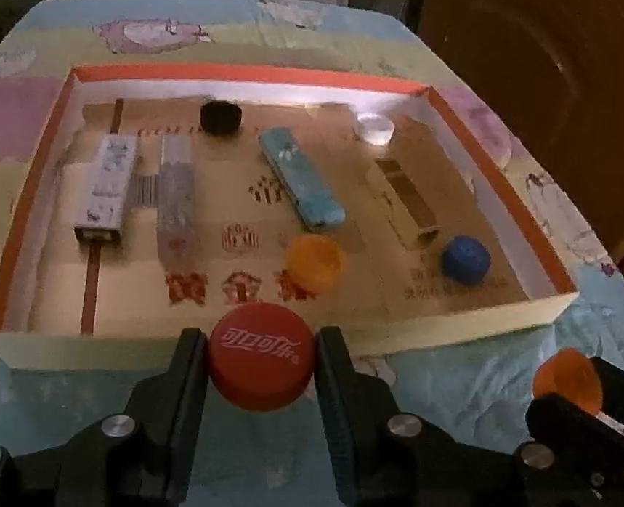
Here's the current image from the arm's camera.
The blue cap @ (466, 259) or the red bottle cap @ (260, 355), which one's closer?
Going with the red bottle cap.

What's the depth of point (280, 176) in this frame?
Its depth is about 11 inches.

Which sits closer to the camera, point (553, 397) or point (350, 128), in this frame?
Point (553, 397) is closest.

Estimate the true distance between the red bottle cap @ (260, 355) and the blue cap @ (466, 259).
Around 7 inches.

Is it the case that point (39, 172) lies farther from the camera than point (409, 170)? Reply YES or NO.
NO.

